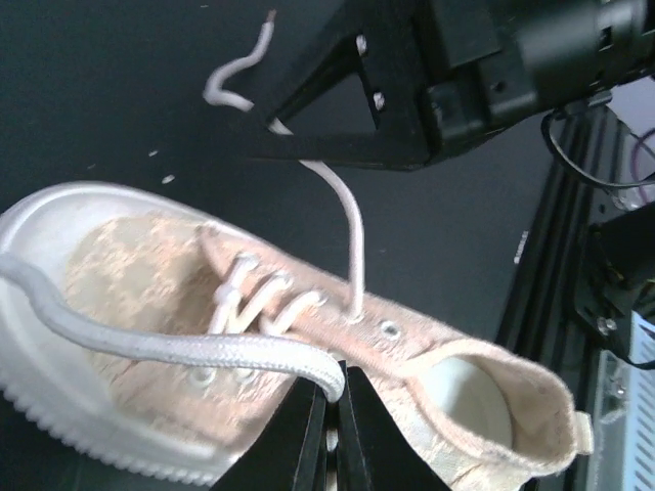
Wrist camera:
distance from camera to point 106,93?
approximately 8.7 inches
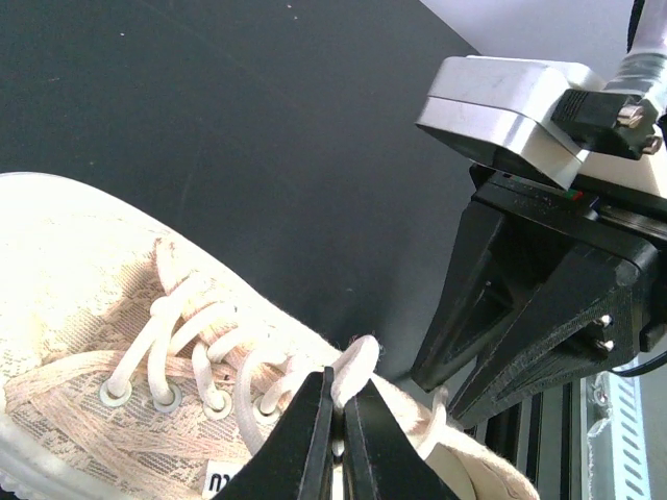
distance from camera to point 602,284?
approximately 5.1 inches
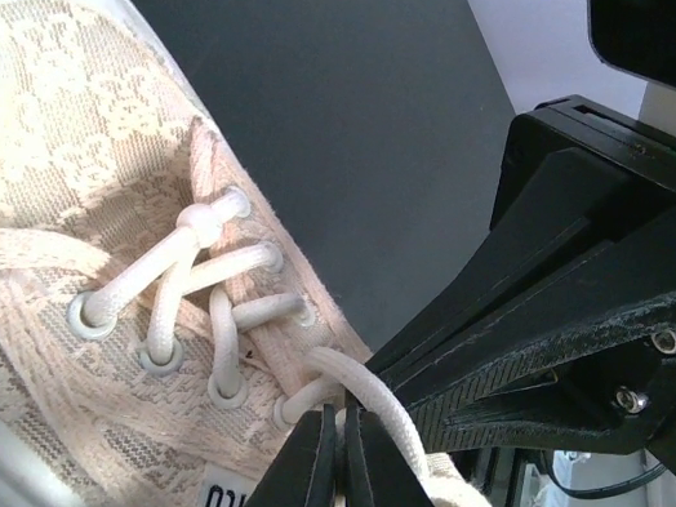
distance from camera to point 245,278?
approximately 4.5 inches
